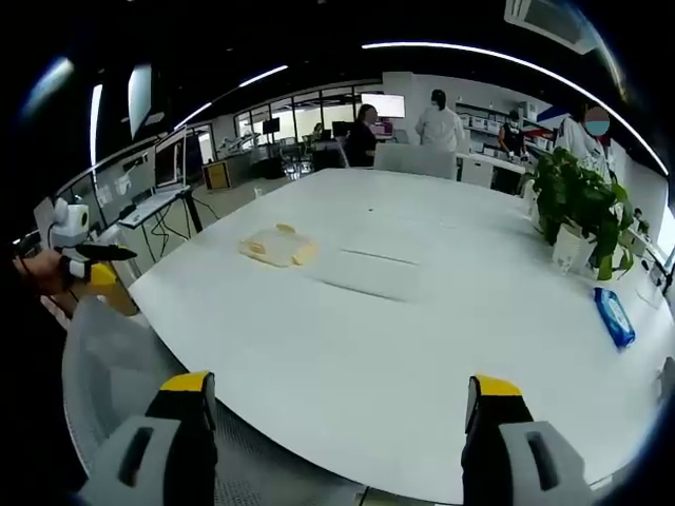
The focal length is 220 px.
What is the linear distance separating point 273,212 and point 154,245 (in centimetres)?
304.4

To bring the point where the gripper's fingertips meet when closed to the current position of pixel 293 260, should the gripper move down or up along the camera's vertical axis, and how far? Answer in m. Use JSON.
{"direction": "up", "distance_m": 0.075}

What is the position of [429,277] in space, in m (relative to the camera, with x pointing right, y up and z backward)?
(0.162, -0.013, -0.376)

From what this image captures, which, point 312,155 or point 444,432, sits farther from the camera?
point 312,155

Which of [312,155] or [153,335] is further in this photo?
[312,155]

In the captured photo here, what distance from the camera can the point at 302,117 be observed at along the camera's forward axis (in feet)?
16.190

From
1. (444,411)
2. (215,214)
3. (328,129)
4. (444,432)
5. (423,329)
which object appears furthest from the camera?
(328,129)

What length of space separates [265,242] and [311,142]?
4839mm

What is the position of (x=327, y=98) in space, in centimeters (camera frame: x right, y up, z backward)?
(-31.4, 448.8, -450.4)

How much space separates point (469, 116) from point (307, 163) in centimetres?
385.3

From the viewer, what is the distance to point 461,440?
0.512 feet

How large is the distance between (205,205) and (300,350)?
4.403m

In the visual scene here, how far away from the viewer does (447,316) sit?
0.300 meters

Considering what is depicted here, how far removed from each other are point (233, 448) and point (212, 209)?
408.9cm

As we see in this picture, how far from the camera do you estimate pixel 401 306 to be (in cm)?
32.8

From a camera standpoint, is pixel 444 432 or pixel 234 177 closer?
pixel 444 432

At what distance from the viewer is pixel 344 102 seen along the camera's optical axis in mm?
4481

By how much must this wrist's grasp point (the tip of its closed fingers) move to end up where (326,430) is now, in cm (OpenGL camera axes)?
(-2.5, -11.2, -6.1)

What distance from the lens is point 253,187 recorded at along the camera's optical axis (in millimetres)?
4238

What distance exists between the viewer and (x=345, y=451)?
168 mm

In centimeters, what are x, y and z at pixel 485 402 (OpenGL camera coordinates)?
(6.1, -5.5, -6.6)

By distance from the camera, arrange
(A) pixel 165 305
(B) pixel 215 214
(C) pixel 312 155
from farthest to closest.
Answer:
(C) pixel 312 155
(B) pixel 215 214
(A) pixel 165 305

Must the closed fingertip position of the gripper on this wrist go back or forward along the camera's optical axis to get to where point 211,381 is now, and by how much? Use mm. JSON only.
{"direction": "back", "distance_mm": 35}

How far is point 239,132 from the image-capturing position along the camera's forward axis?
511.4 cm

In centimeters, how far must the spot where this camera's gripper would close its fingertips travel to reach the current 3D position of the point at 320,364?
14.9

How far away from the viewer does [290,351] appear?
0.276 metres

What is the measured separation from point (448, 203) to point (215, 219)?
3.278 meters
